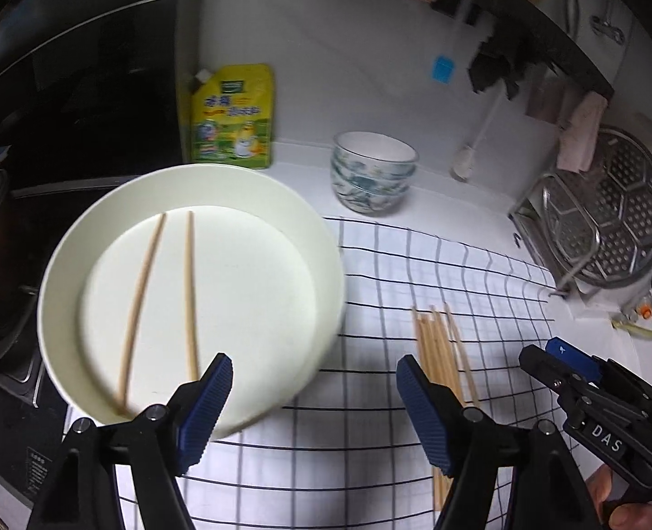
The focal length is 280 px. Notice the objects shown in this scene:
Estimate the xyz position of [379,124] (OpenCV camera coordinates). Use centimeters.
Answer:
(8.9, -23.5, 41.6)

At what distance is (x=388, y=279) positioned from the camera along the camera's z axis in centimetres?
34.2

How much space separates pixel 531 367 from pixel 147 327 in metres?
0.314

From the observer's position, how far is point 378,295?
0.324 m

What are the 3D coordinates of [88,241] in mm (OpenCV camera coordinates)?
(-261, -33, 223)

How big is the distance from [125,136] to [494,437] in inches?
19.40

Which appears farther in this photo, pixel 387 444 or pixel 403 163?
pixel 403 163

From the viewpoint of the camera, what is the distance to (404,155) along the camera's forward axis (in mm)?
375

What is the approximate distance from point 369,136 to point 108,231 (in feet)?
1.249

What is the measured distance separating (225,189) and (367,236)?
0.187m

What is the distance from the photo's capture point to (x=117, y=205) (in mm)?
248

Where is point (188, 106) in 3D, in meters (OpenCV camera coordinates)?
(-0.198, -0.239, 0.325)

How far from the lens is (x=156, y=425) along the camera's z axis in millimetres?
59

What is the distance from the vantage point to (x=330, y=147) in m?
0.448

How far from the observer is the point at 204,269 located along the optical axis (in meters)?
0.268

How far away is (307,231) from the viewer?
0.936ft

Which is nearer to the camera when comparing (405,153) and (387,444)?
(387,444)

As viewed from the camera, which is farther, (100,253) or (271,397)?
(100,253)

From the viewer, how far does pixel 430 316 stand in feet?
1.050

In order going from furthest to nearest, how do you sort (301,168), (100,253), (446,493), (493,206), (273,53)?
(493,206)
(301,168)
(273,53)
(100,253)
(446,493)

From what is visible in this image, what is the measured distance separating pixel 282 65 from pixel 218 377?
0.416m

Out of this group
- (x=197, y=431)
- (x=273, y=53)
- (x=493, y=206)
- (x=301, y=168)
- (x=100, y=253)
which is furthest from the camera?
(x=493, y=206)

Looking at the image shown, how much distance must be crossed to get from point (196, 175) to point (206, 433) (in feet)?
0.964
